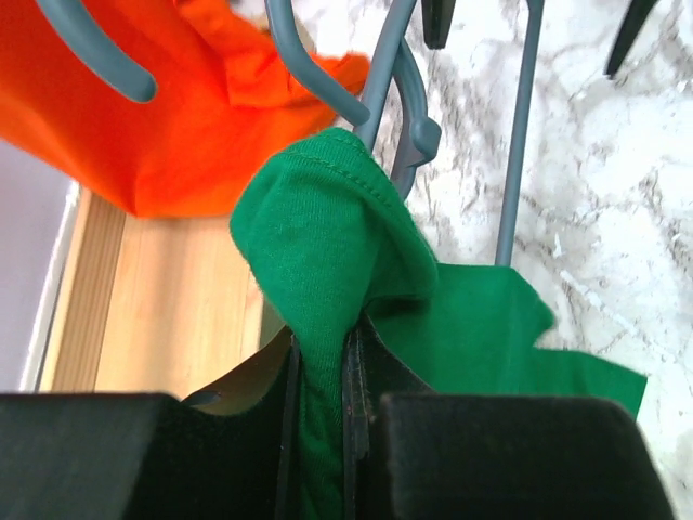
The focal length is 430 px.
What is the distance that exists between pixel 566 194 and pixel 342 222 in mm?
288

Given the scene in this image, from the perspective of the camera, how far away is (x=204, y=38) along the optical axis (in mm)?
362

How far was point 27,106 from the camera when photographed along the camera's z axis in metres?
0.338

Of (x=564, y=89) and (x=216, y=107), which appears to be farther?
(x=216, y=107)

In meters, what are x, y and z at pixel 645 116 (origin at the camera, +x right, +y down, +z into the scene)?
(0.227, -0.115, 0.322)

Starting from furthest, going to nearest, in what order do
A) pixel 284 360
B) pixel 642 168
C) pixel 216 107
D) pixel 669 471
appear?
pixel 216 107 → pixel 642 168 → pixel 669 471 → pixel 284 360

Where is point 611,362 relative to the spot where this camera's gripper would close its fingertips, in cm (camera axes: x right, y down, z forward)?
(18.8, 4.8, 14.2)

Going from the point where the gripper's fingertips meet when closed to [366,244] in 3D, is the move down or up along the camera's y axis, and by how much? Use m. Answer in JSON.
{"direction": "up", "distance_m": 0.024}

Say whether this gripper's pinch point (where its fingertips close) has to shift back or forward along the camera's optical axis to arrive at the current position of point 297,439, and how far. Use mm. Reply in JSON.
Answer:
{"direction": "back", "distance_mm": 56}

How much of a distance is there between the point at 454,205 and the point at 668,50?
7.91 inches

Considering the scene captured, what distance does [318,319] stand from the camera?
0.102 m

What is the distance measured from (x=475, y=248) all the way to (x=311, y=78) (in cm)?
25.6

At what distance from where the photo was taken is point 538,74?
1.178 ft

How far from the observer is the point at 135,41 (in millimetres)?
361

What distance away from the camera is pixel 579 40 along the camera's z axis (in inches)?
13.92

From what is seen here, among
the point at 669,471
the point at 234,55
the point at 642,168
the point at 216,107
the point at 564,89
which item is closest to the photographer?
the point at 669,471

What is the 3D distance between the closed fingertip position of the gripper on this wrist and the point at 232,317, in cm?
27.5

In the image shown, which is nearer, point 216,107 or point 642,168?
point 642,168

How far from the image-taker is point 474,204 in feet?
1.155

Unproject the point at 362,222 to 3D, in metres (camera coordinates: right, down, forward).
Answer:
(0.003, -0.011, 0.105)

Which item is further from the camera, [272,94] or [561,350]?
[272,94]

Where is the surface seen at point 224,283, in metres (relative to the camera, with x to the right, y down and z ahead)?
(-0.123, 0.017, 0.414)

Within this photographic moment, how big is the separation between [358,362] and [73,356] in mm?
436

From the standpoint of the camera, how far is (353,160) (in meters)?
0.101

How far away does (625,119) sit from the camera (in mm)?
327

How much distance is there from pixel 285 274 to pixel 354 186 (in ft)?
0.086

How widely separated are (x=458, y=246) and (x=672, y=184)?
0.158 m
